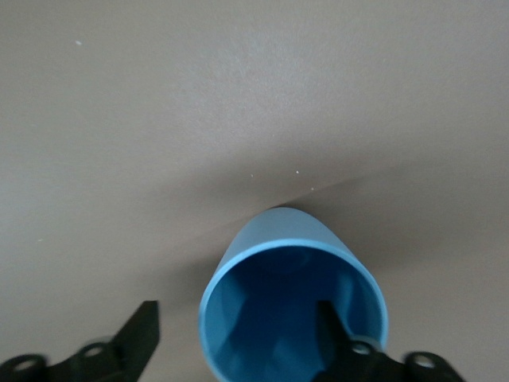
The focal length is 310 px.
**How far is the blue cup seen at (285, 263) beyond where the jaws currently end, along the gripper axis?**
About 73 mm

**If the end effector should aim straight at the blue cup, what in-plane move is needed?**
32 mm right; 3 mm up

